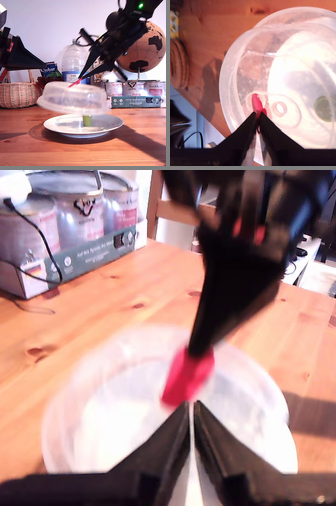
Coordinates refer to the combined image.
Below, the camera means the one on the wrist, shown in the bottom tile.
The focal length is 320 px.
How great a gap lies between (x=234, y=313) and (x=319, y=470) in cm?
19.3

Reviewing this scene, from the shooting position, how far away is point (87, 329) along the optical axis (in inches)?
17.60

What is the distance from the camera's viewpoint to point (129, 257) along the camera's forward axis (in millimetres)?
645

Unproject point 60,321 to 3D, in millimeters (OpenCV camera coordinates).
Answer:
(-151, -22, 454)

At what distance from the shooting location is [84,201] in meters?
0.52

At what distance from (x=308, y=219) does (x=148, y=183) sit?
834 millimetres

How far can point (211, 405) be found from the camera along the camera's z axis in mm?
342

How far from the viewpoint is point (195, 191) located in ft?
0.85

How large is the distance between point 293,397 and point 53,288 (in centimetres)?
39.7

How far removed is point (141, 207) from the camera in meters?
0.65

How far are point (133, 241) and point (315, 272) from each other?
2.44 meters

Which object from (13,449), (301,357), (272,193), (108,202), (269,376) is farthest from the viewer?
(108,202)

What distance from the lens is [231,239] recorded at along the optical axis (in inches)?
8.08

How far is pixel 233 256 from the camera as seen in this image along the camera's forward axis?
0.21m

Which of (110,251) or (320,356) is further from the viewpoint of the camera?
(110,251)

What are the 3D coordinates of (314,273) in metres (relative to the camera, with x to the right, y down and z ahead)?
(1.240, -0.549, 2.642)

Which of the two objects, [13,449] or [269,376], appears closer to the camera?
[13,449]
